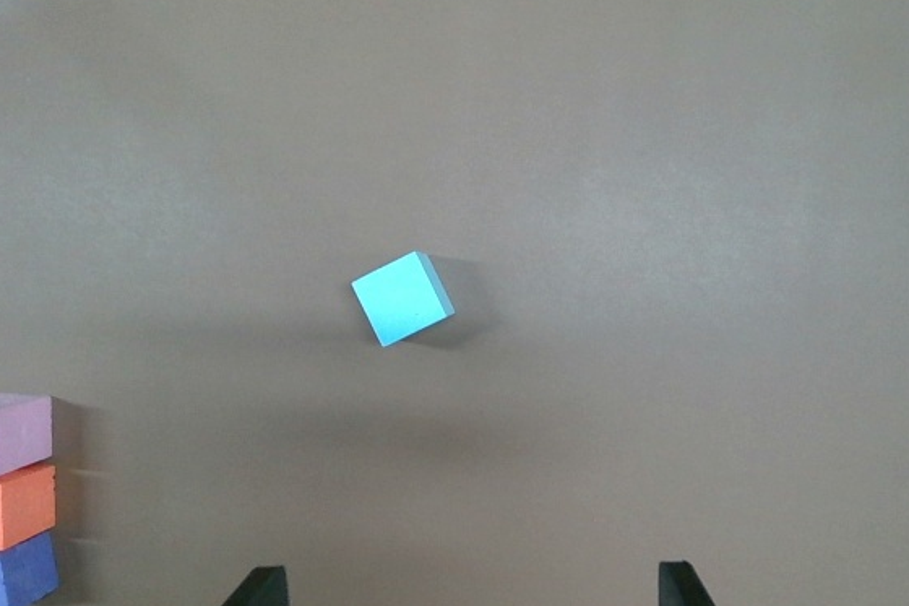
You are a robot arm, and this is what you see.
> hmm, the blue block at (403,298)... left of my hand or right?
I'd say left.
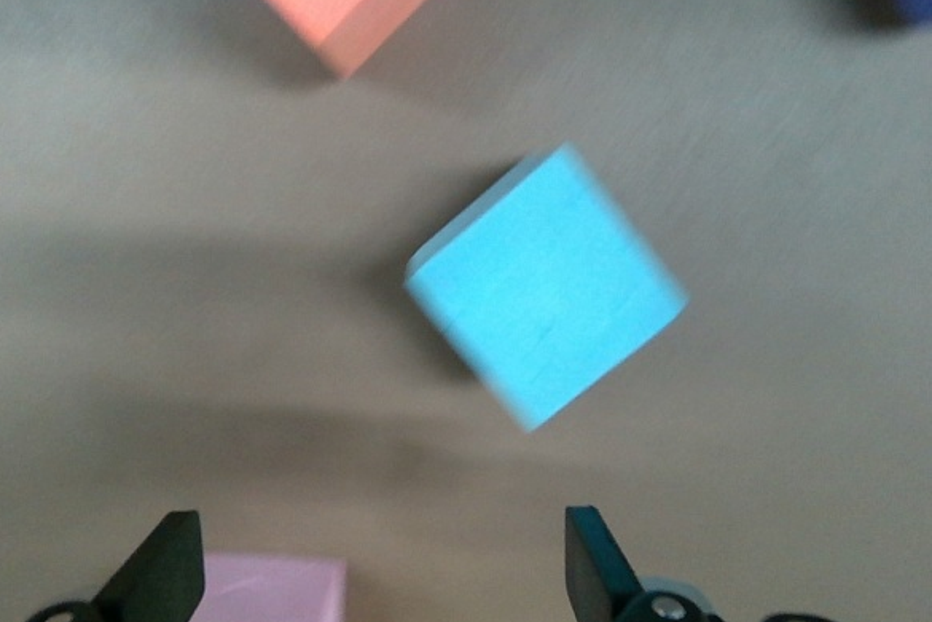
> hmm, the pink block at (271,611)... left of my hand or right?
I'd say left.
